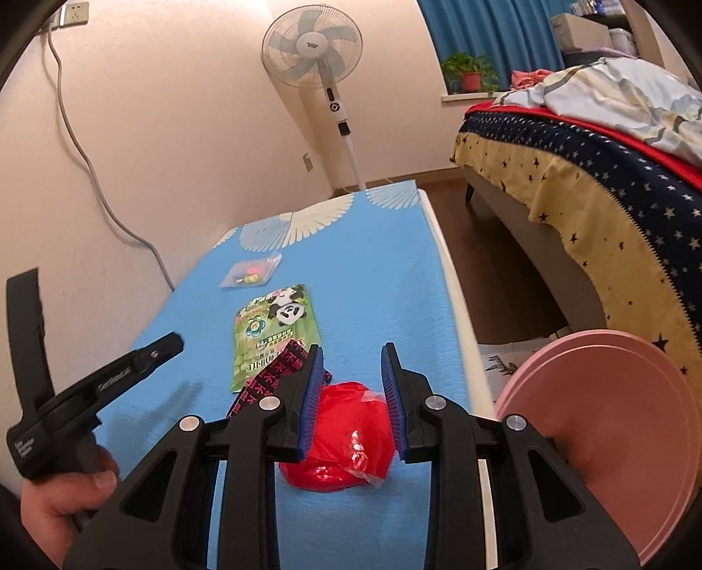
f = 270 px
Query: From this vantage point, how far off is the point at (345, 172)? (Unit: cm) Reply in plain English.
Result: About 144.6 cm from the camera.
Query: Camera distance of the point at (316, 158)? (Unit: cm) Reply in plain English.
Result: About 131.7 cm from the camera.
Query: checking depth order, the point at (213, 306) or the point at (272, 444) nearer the camera? Reply in plain English.
Result: The point at (272, 444).
Query: which is nearer, the point at (388, 325) or the point at (415, 488)
Reply in plain English.
Result: Looks like the point at (415, 488).
Query: Tell me the distance from the viewpoint to the point at (181, 99). (Unit: cm) Reply in plain English.
Result: Estimated at 43.1 cm.
